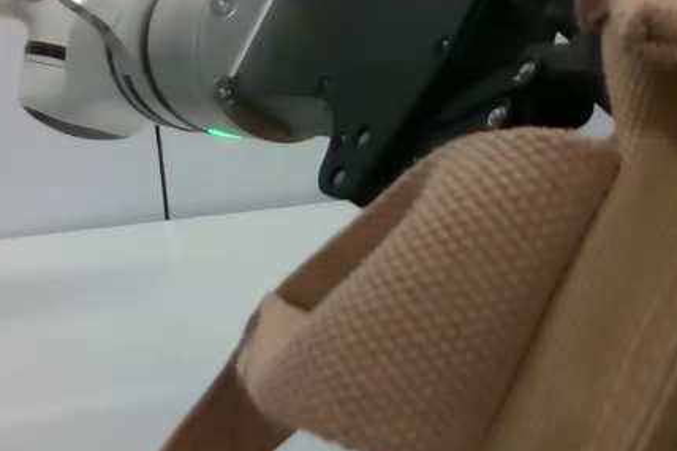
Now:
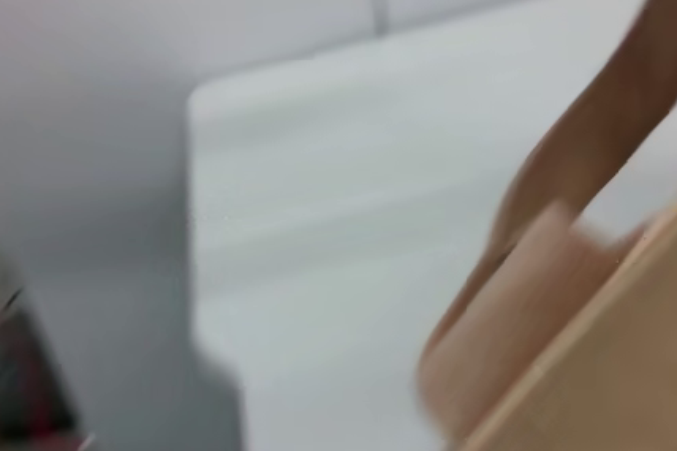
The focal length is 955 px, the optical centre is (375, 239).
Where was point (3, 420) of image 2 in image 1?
out of view
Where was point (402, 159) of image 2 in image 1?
[141, 363]
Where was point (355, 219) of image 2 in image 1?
[67, 430]
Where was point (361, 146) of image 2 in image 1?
[101, 342]
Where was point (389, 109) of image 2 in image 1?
[145, 303]
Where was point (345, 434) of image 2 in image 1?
out of view
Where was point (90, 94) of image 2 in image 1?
out of view
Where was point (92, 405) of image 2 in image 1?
out of view
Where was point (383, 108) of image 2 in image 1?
[138, 300]
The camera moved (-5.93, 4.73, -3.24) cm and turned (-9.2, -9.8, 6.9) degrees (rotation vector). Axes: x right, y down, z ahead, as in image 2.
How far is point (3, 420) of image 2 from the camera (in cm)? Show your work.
In image 1: out of view, so can't triangulate
Estimated depth ≈ 152.4 cm
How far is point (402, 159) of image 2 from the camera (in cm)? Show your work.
In image 1: (141, 363)
Lens distortion: small
Corrected for the turn = (141, 363) rotated by (9.2, 9.8, -6.9) degrees = (317, 224)
Shift in x = 317 - 402 = -85 px
Pixels from centre = 317 - 375 = -58 px
Depth = (focal length × move right - pixels from centre × move ahead) / shift = (955 × (-5.93) - (-58) × (-3.24)) / (-85) = (-5663.15 - 187.92) / (-85) = -5851.07 / (-85) = 68.8 cm
